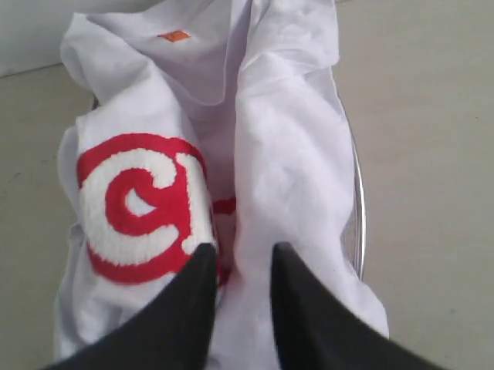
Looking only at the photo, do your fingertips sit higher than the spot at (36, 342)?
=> Yes.
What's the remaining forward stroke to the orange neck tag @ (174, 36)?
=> Approximately 23.6 cm.
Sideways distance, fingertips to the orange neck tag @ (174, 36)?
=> Left by 5.6 cm.
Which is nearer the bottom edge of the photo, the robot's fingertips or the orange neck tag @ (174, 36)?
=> The robot's fingertips.
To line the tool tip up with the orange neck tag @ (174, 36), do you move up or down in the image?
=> Up.
